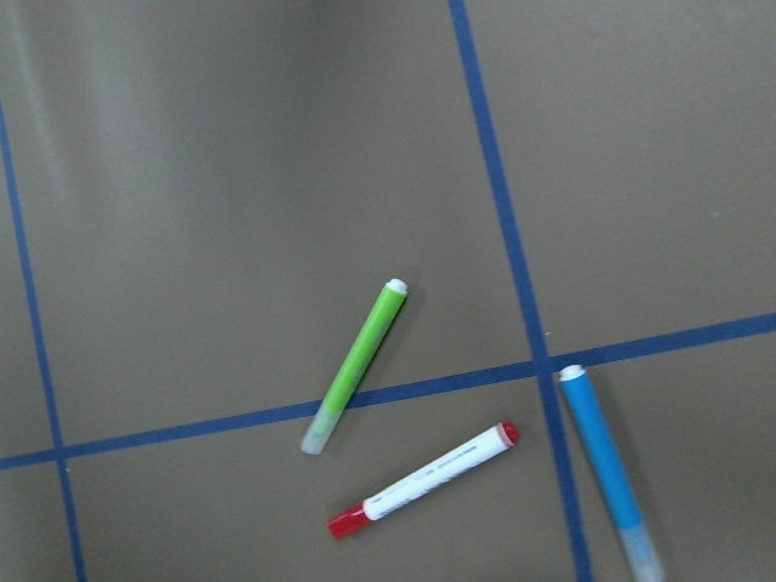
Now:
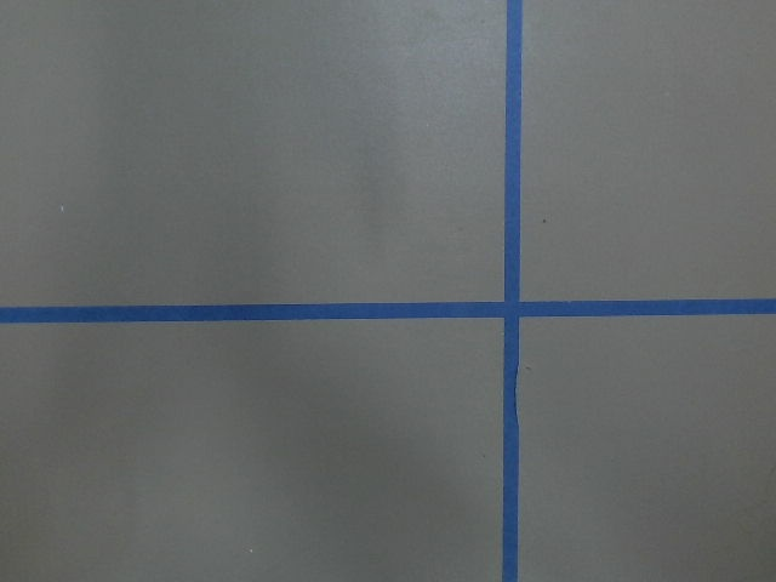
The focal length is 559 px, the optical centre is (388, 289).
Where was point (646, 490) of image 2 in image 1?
out of view
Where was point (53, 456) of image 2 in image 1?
[763, 484]
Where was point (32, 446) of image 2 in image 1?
[734, 476]
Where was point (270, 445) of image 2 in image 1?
out of view
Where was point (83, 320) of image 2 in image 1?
[764, 329]
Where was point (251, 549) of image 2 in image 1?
out of view
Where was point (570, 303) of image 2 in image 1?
out of view
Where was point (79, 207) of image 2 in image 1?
[732, 209]
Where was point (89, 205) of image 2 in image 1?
[743, 203]
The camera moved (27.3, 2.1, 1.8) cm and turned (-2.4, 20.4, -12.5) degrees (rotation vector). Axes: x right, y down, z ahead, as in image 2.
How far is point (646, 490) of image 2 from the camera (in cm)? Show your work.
Same point in image 1: out of view, so can't triangulate
Depth ≈ 36.9 cm
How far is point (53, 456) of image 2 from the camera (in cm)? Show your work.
Same point in image 1: (763, 484)
Lens distortion: small
Without the rotation = (763, 484) rotated by (2.4, -20.4, 12.5) degrees = (481, 479)
Disparity in x = 481 − 53 = 428 px
Pixels from centre = 481 − 388 = 93 px
Depth = (focal length × move right − pixels from centre × move ahead) ÷ disparity = (559 × 27.3 − 93 × 1.8) ÷ 428 = (15260.7 − 167.4) ÷ 428 = 15093.3 ÷ 428 = 35.3 cm
